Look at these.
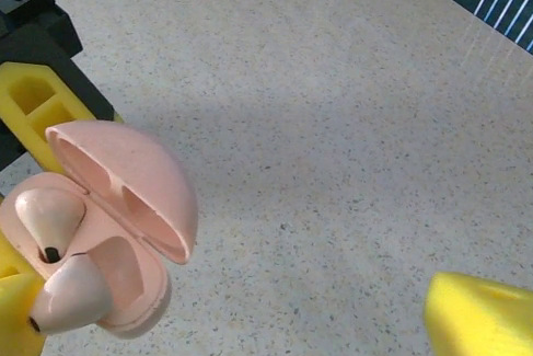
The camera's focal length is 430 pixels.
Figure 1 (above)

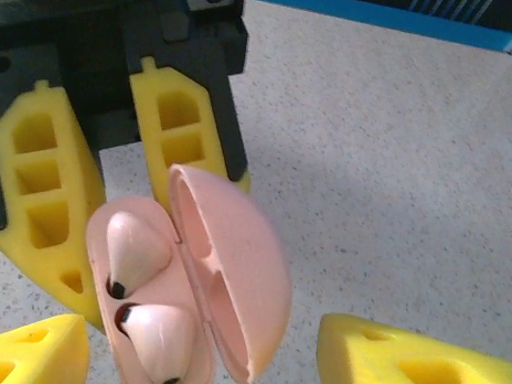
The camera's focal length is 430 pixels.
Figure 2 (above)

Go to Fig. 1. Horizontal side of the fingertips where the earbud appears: left
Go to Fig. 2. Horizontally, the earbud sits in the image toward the left.
